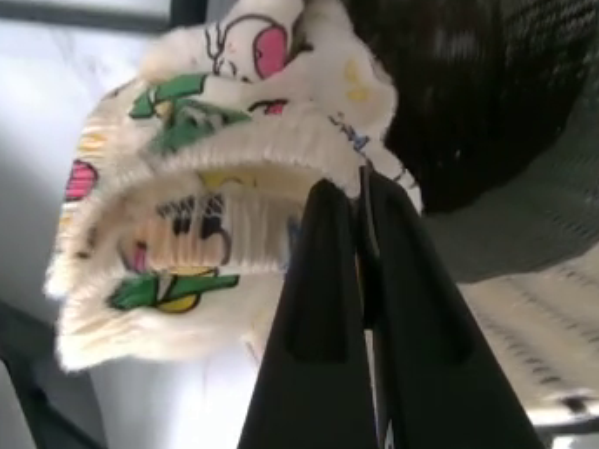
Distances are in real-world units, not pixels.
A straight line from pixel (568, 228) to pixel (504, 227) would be 5.2 cm long.
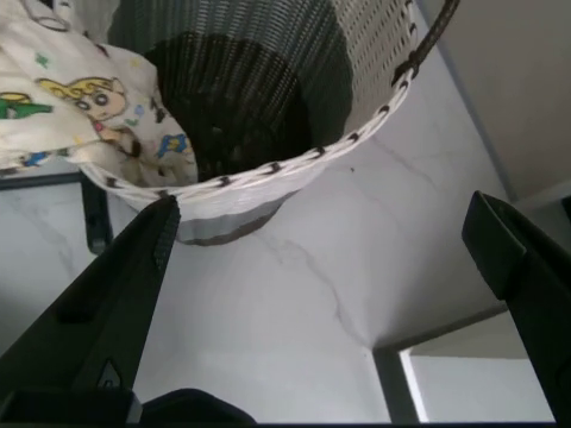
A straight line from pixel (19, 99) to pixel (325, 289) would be 63.1 cm long.
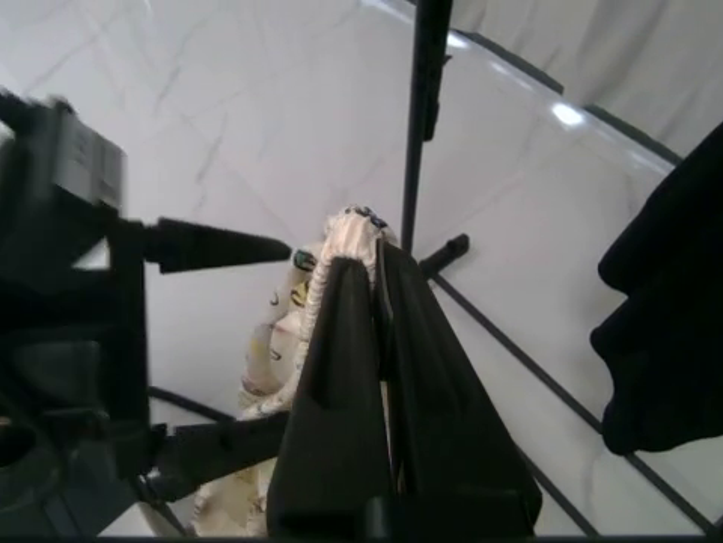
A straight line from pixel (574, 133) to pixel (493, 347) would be 69.5 cm long.
